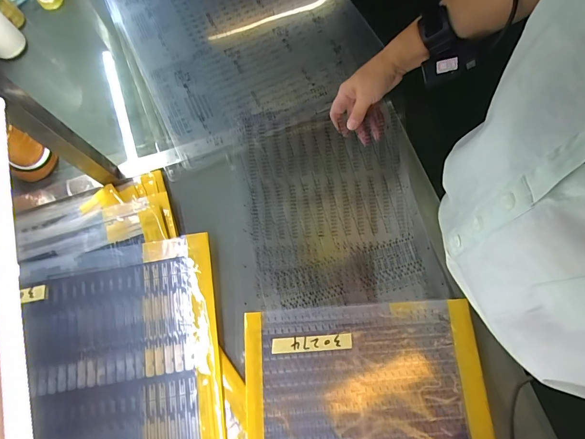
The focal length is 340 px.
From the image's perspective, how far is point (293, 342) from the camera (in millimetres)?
504

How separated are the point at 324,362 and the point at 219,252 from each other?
229mm

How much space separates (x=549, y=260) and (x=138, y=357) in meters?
0.51

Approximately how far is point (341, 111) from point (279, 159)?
0.423 feet

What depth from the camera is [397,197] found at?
1.826 ft

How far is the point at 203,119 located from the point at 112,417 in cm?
49.0

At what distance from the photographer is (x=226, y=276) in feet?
1.75

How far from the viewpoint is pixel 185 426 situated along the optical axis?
0.47 meters

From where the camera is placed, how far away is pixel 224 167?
1.932 ft

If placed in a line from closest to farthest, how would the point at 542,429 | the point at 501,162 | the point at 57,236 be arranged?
the point at 501,162 < the point at 542,429 < the point at 57,236

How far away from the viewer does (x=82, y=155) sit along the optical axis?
0.50 meters

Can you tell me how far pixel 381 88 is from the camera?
1.668ft

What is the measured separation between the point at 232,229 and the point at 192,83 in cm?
30.2

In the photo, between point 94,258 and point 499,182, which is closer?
point 499,182

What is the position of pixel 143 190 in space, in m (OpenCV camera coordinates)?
(-0.247, -0.048, 0.569)

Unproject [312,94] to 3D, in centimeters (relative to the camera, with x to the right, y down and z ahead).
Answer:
(3.7, -23.4, 64.1)

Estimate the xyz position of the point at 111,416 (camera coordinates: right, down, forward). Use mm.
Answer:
(-255, 276, 482)

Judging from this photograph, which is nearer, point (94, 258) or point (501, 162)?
point (501, 162)

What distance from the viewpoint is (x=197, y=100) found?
0.63 metres

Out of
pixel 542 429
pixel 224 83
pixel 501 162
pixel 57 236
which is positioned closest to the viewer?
pixel 501 162

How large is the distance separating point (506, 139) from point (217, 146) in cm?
45.9

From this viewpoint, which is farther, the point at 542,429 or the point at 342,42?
the point at 342,42

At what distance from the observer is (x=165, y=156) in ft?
1.98
